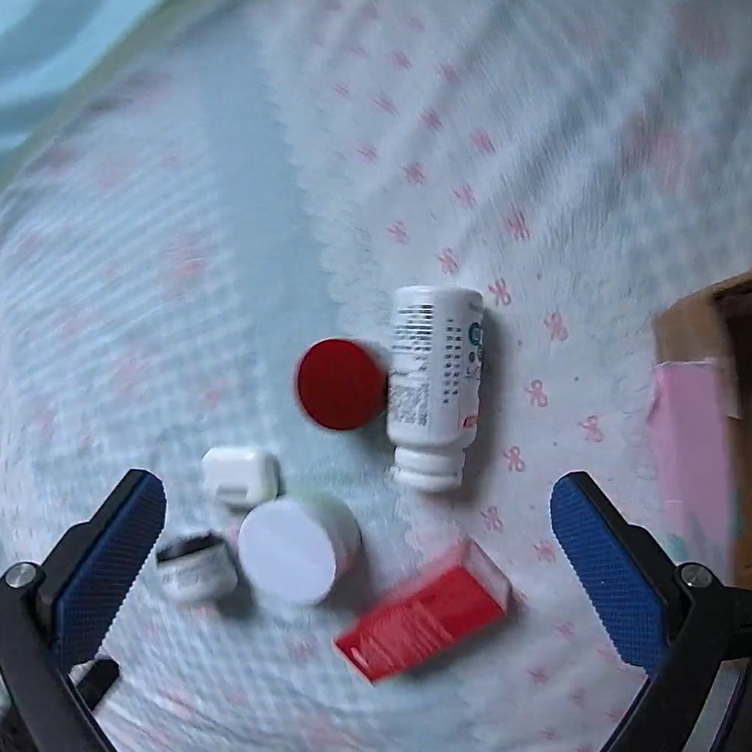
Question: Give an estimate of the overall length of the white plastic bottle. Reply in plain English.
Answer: It comes to about 10.9 centimetres.

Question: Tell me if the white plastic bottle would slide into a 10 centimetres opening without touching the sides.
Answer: Yes.

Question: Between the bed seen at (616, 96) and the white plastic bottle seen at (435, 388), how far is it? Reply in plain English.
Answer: Roughly 22.0 centimetres in a straight line.

